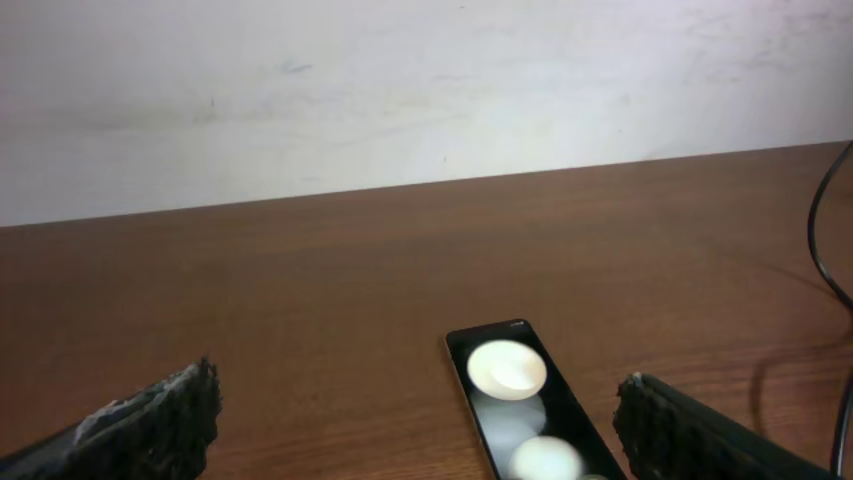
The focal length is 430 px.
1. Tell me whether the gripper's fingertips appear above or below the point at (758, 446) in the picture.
above
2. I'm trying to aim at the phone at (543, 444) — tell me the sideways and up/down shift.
7.0 cm right; 15.2 cm down
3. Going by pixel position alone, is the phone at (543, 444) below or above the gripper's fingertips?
below
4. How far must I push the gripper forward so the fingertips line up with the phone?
10.9 cm
